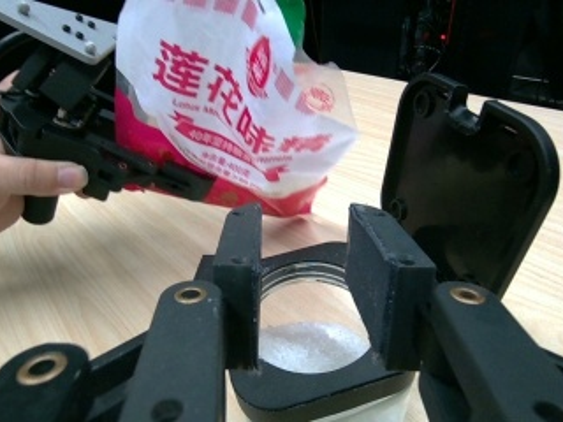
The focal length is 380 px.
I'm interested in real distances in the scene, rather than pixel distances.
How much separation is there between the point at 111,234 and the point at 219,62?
0.706ft

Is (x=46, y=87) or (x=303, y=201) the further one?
(x=303, y=201)

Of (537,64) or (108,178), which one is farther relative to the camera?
(537,64)

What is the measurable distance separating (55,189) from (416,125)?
0.676ft

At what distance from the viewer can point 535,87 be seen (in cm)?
182.0

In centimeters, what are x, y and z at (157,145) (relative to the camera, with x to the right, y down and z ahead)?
(-8.0, -4.3, 24.5)

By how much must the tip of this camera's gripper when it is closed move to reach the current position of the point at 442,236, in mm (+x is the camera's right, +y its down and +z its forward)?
(54, 1, 32)

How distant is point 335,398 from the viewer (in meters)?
0.133

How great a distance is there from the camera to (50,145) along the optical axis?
0.729 ft

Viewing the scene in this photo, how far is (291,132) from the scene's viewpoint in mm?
217

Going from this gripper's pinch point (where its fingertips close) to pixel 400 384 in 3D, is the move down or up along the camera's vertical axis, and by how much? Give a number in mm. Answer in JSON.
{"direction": "down", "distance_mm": 55}

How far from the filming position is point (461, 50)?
1824mm

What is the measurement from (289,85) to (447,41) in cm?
199.5

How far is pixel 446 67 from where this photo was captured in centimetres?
191.8

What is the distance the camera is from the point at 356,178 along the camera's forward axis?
1.255 ft

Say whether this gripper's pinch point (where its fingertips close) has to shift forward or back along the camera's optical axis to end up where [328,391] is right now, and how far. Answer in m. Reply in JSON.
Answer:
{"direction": "forward", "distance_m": 0.020}

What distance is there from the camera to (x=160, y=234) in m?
0.337

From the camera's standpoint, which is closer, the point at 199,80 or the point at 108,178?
the point at 199,80

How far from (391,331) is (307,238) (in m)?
0.237

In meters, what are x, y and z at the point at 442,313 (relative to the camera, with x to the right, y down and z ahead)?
(0.028, 0.018, 0.067)

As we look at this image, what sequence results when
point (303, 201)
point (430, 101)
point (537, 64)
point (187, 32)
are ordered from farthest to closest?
point (537, 64) > point (303, 201) > point (187, 32) > point (430, 101)

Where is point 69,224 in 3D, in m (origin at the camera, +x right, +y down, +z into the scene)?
(-0.204, 0.013, 0.360)

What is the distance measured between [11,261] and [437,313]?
1.205 ft

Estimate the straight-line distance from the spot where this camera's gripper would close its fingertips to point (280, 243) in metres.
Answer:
0.203

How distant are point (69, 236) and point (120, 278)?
89 mm

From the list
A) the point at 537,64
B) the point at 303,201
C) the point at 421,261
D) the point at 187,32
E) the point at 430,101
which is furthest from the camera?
the point at 537,64

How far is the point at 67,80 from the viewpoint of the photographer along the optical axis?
0.212 metres
